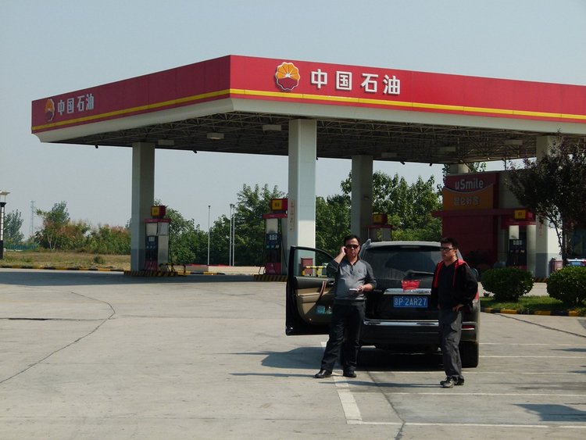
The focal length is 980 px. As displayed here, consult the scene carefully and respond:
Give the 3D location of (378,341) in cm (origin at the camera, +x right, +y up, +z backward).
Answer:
(110, -157, -1263)

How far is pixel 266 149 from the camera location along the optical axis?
170ft

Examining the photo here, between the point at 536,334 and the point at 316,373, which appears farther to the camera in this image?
the point at 536,334

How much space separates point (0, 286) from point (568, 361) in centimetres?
2392

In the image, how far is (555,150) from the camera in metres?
33.2

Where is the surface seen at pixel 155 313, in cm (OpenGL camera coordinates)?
(-320, -217, -2297)

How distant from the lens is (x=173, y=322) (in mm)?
20391

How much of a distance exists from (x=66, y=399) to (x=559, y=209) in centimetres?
2383

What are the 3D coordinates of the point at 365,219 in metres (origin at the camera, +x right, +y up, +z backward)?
(3.73, 0.04, -50.75)

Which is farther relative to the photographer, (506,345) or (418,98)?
(418,98)

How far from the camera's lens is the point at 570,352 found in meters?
15.5

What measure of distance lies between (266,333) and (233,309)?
638 cm

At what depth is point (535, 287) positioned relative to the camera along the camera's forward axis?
37.2 meters

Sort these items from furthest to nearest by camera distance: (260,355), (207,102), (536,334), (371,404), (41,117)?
(41,117) → (207,102) → (536,334) → (260,355) → (371,404)

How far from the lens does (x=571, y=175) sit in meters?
30.8

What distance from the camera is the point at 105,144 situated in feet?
160

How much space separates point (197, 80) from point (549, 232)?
16.7m

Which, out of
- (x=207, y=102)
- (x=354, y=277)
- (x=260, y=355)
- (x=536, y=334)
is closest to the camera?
(x=354, y=277)

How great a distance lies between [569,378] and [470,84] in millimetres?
26937

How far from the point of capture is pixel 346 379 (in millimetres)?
12016

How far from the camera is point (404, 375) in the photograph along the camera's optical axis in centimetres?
1250

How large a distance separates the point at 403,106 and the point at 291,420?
28.8 m

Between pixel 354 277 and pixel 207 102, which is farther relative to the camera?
pixel 207 102
